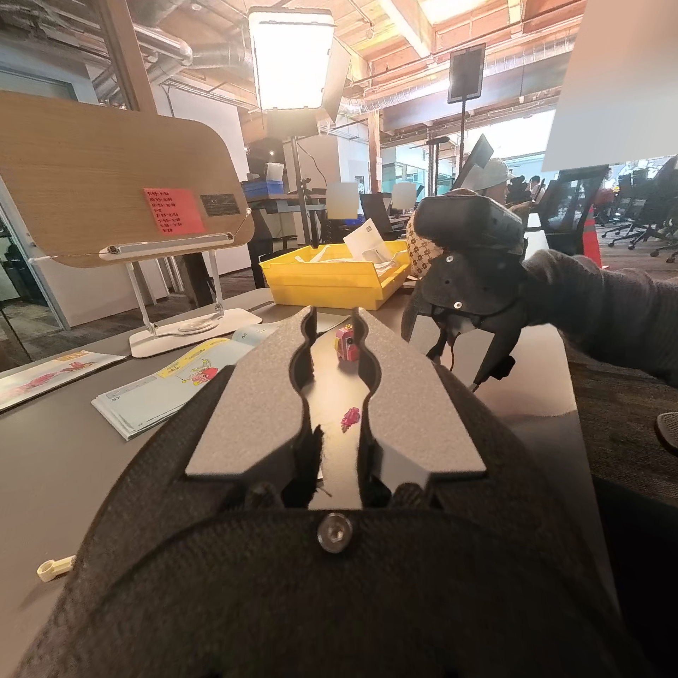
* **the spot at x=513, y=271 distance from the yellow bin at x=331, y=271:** 39.3 centimeters
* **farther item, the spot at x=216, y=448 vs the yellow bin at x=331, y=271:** the yellow bin at x=331, y=271
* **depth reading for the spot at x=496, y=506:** 5.8 centimeters
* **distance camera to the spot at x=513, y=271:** 21.4 centimeters
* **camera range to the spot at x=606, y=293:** 24.7 centimeters
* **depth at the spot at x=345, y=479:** 21.2 centimeters
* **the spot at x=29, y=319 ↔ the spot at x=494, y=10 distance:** 797.2 centimeters
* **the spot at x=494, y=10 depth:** 428.0 centimeters
